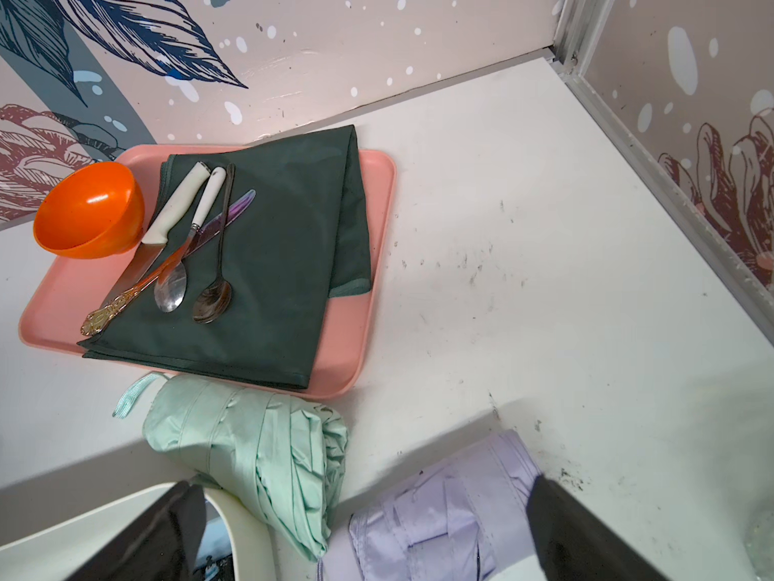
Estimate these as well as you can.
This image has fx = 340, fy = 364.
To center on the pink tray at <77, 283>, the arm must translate left.
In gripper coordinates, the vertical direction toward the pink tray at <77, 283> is down.
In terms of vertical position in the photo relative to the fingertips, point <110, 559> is further down.
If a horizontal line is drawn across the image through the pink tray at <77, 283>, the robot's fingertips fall below it.
